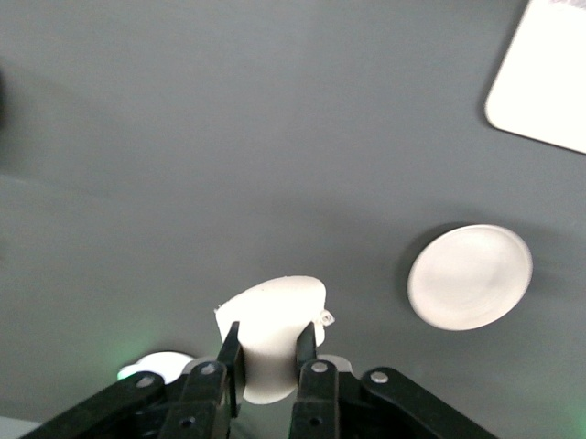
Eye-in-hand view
The plate has a width of 20.8 centimeters.
Between the tray and the plate, the object deeper in the scene is the plate.
Relative to the camera, the bun sits at a depth of 14.5 centimeters.
